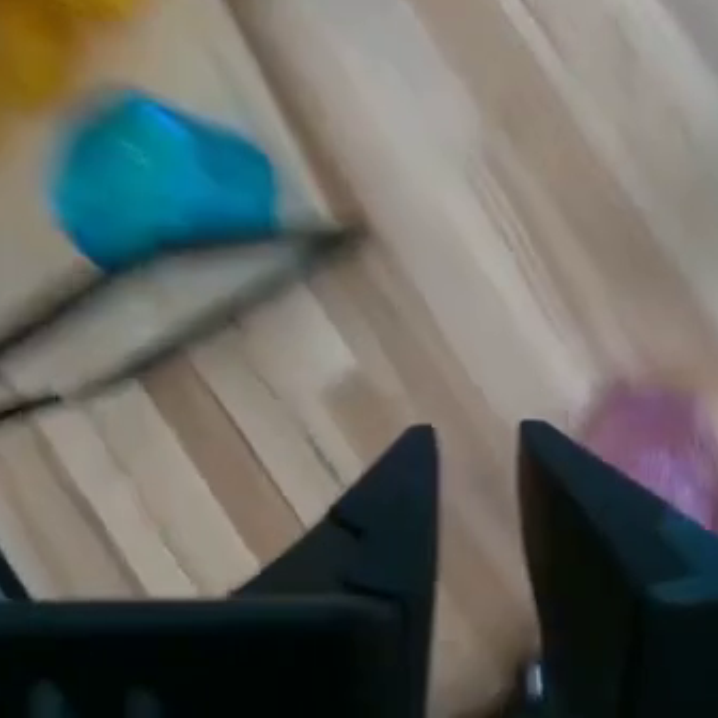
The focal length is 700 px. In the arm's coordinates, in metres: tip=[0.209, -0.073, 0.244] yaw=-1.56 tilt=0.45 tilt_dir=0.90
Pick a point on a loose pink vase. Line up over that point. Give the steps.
Loose pink vase: at (652, 451)
Going straight down, the gripper lands at: (611, 335)
Offset right in the image ≈ 0.021 m
Offset up in the image ≈ -0.056 m
Image right, in the arm's axes = (cos(yaw), sin(yaw)) = (cos(-1.56), sin(-1.56)) = (0.011, -1.000)
Image up, in the arm's axes = (-sin(yaw), cos(yaw)) = (1.000, 0.011)
Move = offset right * image right + offset up * image up = 0.021 * (0.011, -1.000) + (-0.056) * (1.000, 0.011) = (-0.056, -0.022) m
Goal = tip + move = (0.209, -0.073) + (-0.056, -0.022) = (0.153, -0.095) m
Distance to move = sqrt((-0.056)^2 + (-0.022)^2) = 0.060 m
Lined up before the move (within 0.02 m)? 0.060 >= 0.02, so no
